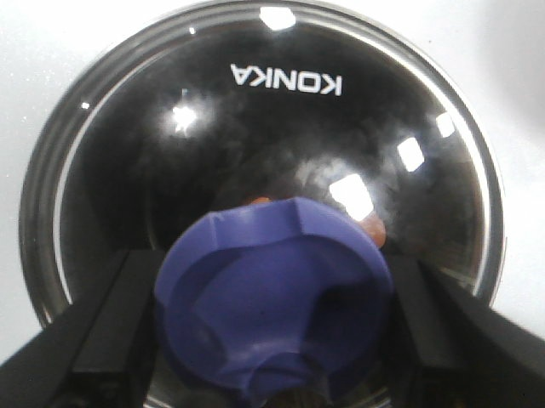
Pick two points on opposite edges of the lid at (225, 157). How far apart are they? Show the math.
Real size ~ 16.5 cm
Edge pixels: (29, 168), (484, 143)
Size in pixels = sqrt((484 - 29)**2 + (168 - 143)**2) = 456 px
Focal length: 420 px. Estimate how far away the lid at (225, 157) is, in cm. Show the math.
Depth = focal length * real size / size in pixels = 420 * 16.5 / 456 = 15.2 cm
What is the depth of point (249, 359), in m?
0.091
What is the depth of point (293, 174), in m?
0.154
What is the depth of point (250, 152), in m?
0.153
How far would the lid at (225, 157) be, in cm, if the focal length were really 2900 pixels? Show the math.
Depth = focal length * real size / size in pixels = 2900 * 16.5 / 456 = 104.9 cm
